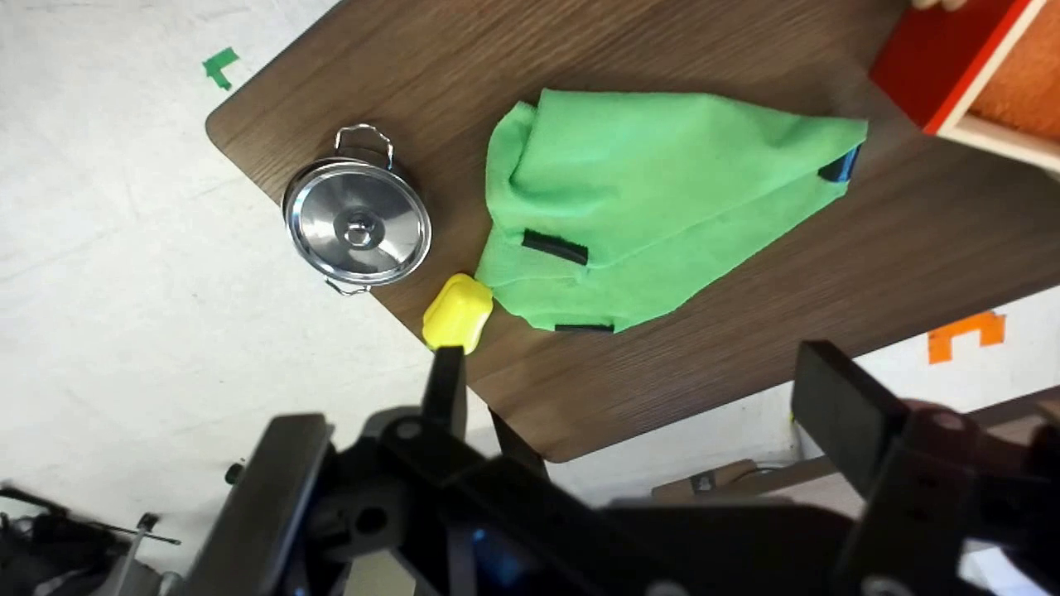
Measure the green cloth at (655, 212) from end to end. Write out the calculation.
Actual size ≈ 21.6 cm
Edge pixels: (487, 207), (806, 217)
Size in pixels = √((806 - 487)² + (217 - 207)²) = 319 px
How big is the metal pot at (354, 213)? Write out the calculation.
Actual size ≈ 9.7 cm
Edge pixels: (325, 158), (387, 283)
Size in pixels = √((387 - 325)² + (283 - 158)²) = 140 px
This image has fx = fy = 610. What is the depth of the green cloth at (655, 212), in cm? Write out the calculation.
Distance = focal length · actual size / size in pixels = 610 · 21.6 / 319 = 41.3 cm
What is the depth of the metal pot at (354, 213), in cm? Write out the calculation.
Distance = focal length · actual size / size in pixels = 610 · 9.7 / 140 = 42.3 cm
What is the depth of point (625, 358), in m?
0.52
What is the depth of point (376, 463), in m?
0.11
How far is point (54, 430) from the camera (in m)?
1.76
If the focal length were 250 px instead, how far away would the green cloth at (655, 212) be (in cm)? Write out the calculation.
Distance = focal length · actual size / size in pixels = 250 · 21.6 / 319 = 16.9 cm
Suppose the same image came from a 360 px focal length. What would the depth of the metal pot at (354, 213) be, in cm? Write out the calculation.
Distance = focal length · actual size / size in pixels = 360 · 9.7 / 140 = 24.9 cm
